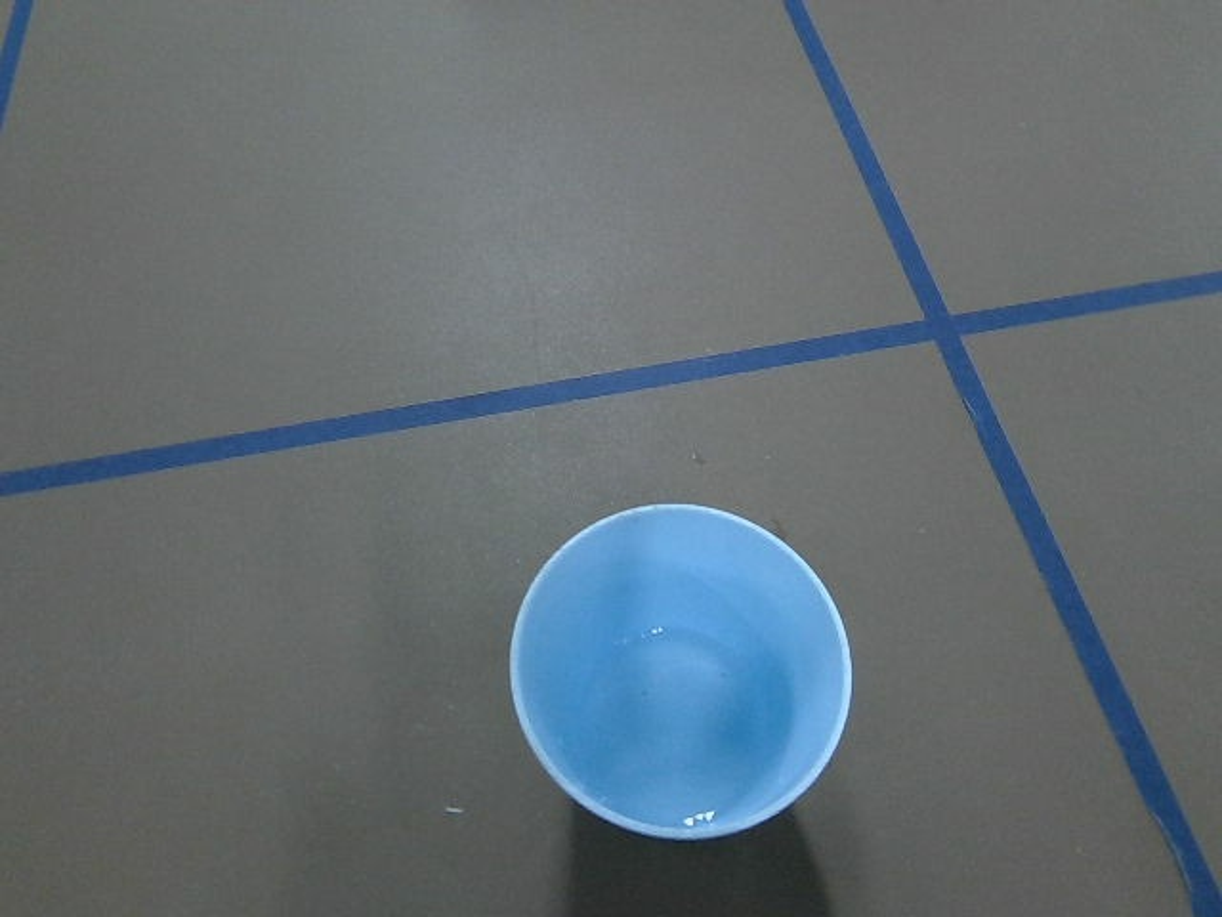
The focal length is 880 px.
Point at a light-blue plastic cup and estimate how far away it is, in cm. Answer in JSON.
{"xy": [680, 669], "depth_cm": 27.7}
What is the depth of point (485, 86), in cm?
42.5
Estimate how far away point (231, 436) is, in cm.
33.1
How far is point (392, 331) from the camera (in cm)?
35.4
